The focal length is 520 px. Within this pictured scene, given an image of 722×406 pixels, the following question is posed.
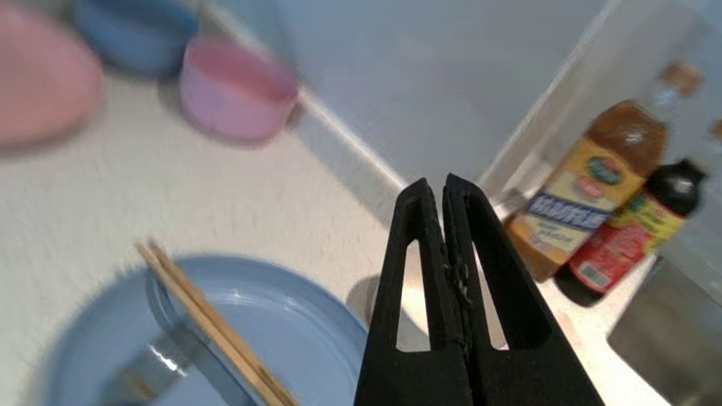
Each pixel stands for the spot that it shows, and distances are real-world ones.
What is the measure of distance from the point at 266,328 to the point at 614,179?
13.71 inches

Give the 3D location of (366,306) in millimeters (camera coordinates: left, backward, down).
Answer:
(-3, -420, 85)

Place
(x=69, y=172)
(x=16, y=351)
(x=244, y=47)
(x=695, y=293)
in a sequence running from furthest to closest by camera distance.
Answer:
1. (x=695, y=293)
2. (x=244, y=47)
3. (x=69, y=172)
4. (x=16, y=351)

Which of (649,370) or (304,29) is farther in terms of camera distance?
(649,370)

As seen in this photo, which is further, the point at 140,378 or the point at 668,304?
the point at 668,304

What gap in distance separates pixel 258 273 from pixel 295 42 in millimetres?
256

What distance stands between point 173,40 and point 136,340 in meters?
0.33

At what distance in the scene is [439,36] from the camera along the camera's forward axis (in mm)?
425

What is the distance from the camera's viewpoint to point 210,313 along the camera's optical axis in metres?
0.33

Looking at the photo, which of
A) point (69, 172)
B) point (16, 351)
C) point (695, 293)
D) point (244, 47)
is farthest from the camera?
point (695, 293)

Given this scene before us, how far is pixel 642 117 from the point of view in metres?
0.46

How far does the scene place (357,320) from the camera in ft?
1.19

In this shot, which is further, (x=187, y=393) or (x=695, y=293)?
(x=695, y=293)

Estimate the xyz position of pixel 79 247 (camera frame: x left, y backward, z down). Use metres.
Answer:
(0.188, -0.355, 0.030)

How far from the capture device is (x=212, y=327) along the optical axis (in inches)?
12.67

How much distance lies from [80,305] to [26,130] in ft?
0.52

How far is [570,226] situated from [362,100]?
247mm

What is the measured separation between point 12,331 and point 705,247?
38.78 inches

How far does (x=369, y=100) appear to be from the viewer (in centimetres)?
48.7

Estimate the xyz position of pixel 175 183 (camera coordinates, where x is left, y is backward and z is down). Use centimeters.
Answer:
(15.4, -44.2, -1.5)

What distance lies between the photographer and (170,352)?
308 millimetres

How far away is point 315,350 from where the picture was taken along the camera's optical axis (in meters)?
0.35

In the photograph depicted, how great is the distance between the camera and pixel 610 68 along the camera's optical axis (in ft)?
1.65
